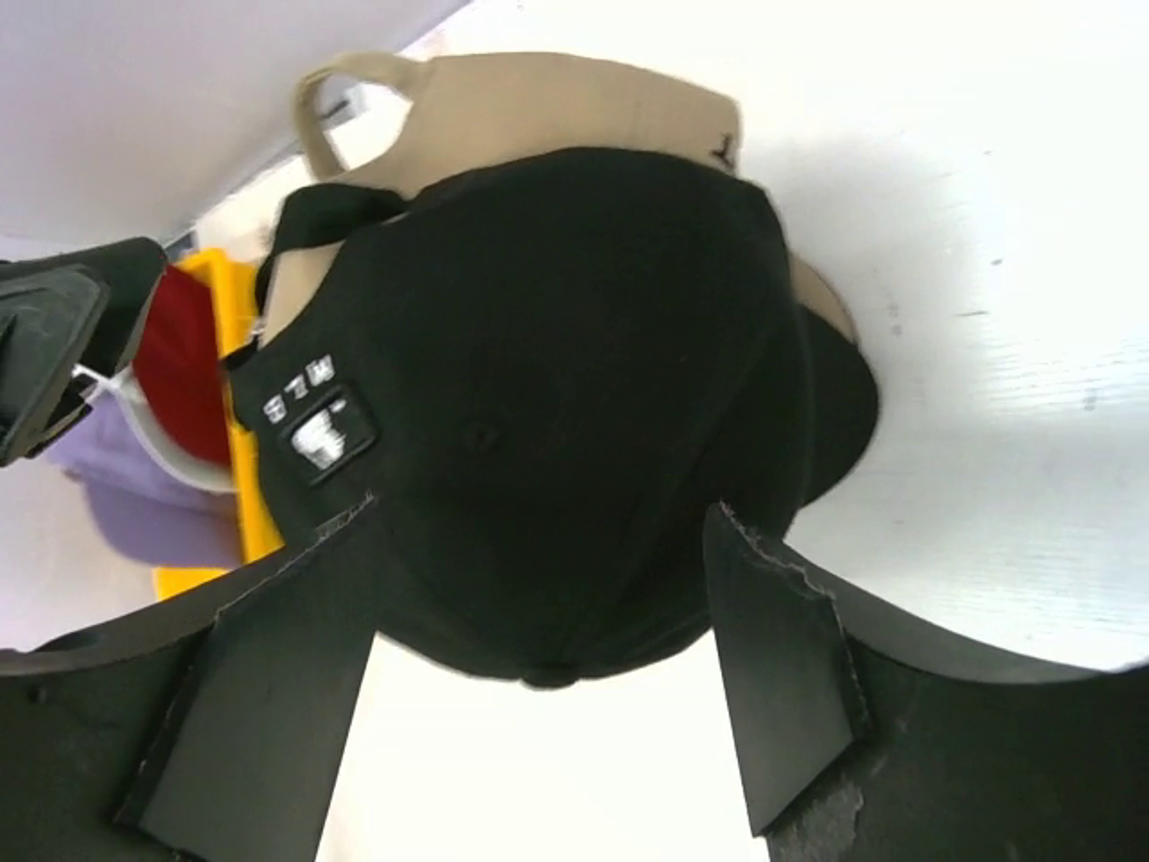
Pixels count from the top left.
Please check if the black hat at column 564, row 358's width goes beyond 30 centimeters.
No
Next, the distance between the yellow tray at column 228, row 279 and the black hat at column 564, row 358. Use a full sentence.
The distance separating the yellow tray at column 228, row 279 and the black hat at column 564, row 358 is roughly 54.7 centimeters.
the depth at the yellow tray at column 228, row 279? Use a full sentence.
The distance from the camera to the yellow tray at column 228, row 279 is 61.5 centimeters.
